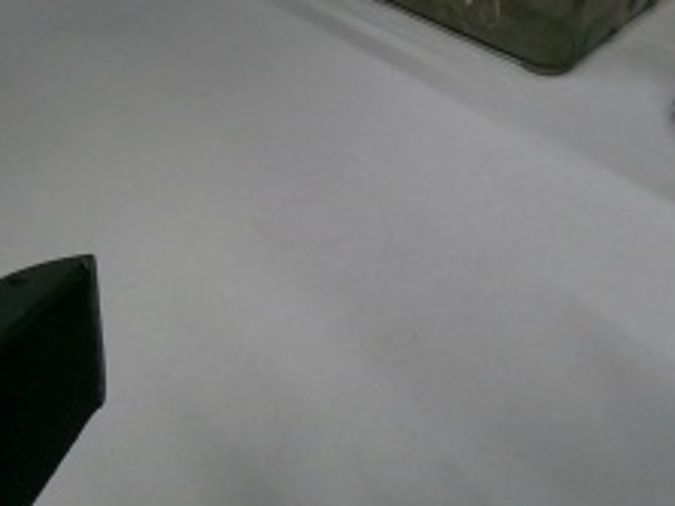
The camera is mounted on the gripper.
Q: Calculate the distance from the spot at pixel (549, 480) to the spot at pixel (189, 495). Use cm. Use a full sentence.
A: The distance separating the spot at pixel (549, 480) and the spot at pixel (189, 495) is roughly 7.5 centimeters.
Q: What's the range from the camera to the spot at pixel (549, 192) in cm? Use a full sentence.
A: The distance from the camera to the spot at pixel (549, 192) is 18.9 centimeters.
Q: What's the depth of the spot at pixel (143, 137) in this frame in cm? Use a full sentence.
A: The camera sees the spot at pixel (143, 137) at a depth of 22.2 centimeters.
Q: Calculate the distance from the spot at pixel (264, 419) to the spot at pixel (143, 137). Use cm. Use a full sentence.
A: The real-world distance between the spot at pixel (264, 419) and the spot at pixel (143, 137) is approximately 11.6 centimeters.
Q: What is the distance between the camera and the spot at pixel (264, 419) in cm? Use a full sentence.
A: Seen from the camera, the spot at pixel (264, 419) lies at a depth of 15.0 centimeters.
Q: The spot at pixel (555, 28) to the spot at pixel (549, 192), how far in cm? Use a full sentence.
A: The distance from the spot at pixel (555, 28) to the spot at pixel (549, 192) is 6.2 centimeters.
Q: What's the z-distance of the spot at pixel (549, 480) from the camera in cm? Use a full sentence.
A: The camera sees the spot at pixel (549, 480) at a depth of 13.6 centimeters.
Q: The spot at pixel (189, 495): less than 20 centimeters from camera?
A: Yes.
